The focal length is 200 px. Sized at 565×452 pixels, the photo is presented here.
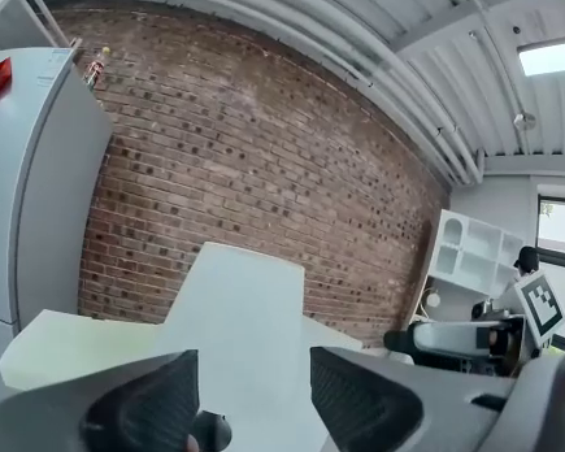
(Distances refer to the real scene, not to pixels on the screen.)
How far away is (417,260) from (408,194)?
0.774 m

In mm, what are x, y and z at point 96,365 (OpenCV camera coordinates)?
(-347, 254, 214)

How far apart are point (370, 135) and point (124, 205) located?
1.907 m

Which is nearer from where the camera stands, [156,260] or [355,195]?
[156,260]

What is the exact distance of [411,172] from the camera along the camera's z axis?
1923 mm

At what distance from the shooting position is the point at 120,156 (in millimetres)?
852

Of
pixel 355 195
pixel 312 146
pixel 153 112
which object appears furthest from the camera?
pixel 355 195

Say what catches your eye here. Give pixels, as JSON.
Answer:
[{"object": "shade", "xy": [239, 312]}, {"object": "lamp", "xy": [214, 431]}]

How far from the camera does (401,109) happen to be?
5.189 feet

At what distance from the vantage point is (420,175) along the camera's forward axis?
2011 millimetres

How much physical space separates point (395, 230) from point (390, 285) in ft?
1.808

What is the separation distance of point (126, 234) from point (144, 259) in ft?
0.564

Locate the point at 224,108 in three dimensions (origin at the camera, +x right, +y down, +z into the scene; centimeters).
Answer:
(-33.4, -72.6, 109.6)

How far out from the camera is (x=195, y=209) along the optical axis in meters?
1.046

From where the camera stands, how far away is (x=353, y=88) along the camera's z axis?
155.4 centimetres

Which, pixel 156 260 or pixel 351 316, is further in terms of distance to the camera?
pixel 351 316

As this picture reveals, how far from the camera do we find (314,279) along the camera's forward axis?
1424mm

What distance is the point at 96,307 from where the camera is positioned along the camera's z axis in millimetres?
785
